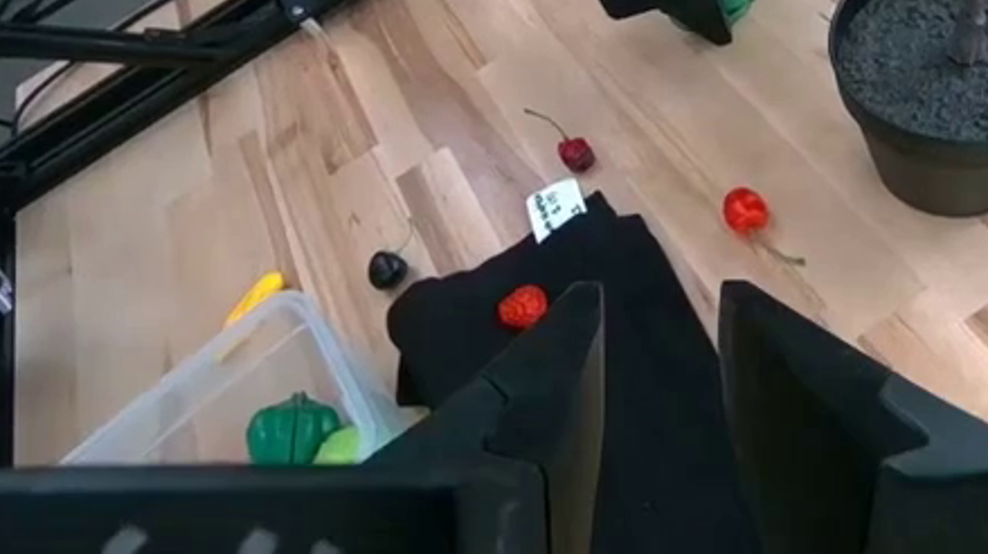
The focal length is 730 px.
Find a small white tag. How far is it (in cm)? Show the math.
Position in the image: (554, 203)
Opposite edges: (532, 220), (582, 195)
Span in pixels = √((582 - 532)² + (220 - 195)²) = 56 px
Actual span ≈ 3.5 cm
Distance = focal length × actual span / span in pixels = 730 × 3.5 / 56 = 45.6 cm
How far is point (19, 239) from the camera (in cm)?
61.3
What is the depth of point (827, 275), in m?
0.385
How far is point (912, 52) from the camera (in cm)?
34.3
